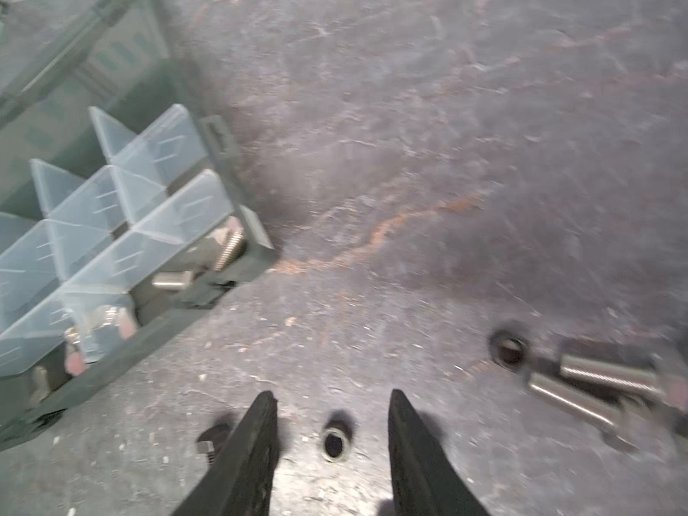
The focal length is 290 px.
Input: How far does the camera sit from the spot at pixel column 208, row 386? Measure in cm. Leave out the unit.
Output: 23.7
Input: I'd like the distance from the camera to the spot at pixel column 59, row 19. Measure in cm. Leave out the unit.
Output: 36.9
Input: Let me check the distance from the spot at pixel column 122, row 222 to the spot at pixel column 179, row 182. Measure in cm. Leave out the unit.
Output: 7.2
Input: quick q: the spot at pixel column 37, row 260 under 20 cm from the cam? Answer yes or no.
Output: no
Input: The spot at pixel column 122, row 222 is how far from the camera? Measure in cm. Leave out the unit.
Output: 27.8
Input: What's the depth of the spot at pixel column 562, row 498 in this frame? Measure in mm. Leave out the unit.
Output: 178
